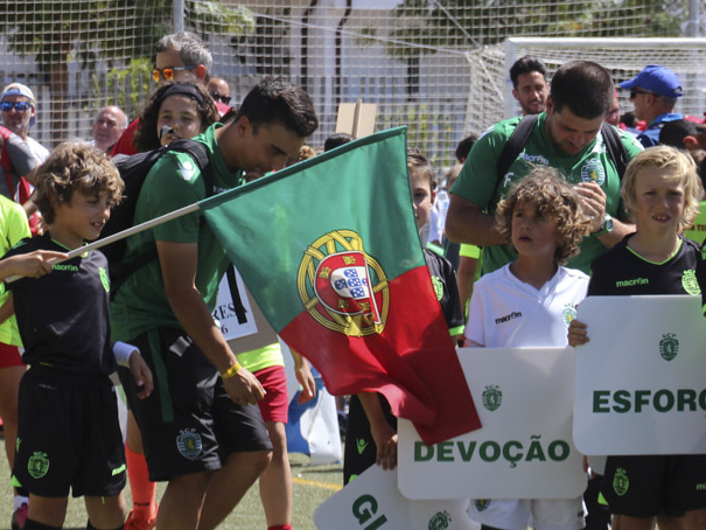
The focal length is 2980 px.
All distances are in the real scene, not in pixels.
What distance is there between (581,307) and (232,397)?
4.01 feet

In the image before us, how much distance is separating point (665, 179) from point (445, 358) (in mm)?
912

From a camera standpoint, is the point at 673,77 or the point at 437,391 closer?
the point at 437,391

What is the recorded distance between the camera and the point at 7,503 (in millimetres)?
16270

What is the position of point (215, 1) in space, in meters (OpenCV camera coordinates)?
(-1.46, -2.79, 31.71)

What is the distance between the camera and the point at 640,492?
31.3ft

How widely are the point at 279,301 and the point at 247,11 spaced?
23.3 meters

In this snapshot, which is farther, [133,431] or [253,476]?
[133,431]

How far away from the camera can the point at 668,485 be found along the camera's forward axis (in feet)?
31.5

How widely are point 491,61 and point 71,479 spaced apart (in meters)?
22.1

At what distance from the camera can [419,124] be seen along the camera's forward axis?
34250mm

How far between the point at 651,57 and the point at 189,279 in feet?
70.5

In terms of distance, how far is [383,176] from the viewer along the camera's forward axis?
31.2 ft

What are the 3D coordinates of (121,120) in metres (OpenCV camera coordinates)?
(-1.80, -1.12, 23.26)

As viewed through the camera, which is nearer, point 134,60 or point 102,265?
point 102,265

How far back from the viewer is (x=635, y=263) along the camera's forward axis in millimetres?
9795

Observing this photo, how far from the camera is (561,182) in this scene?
1002 cm

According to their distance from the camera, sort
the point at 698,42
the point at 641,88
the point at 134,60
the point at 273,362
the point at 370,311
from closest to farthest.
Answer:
the point at 370,311 → the point at 273,362 → the point at 641,88 → the point at 698,42 → the point at 134,60

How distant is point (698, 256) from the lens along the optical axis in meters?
10.0

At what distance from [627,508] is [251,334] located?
8.53 ft

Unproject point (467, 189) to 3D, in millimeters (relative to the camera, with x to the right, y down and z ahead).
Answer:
(429, -283, 11240)

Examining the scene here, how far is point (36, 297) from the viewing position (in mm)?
9973

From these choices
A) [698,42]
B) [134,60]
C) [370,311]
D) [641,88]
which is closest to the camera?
[370,311]
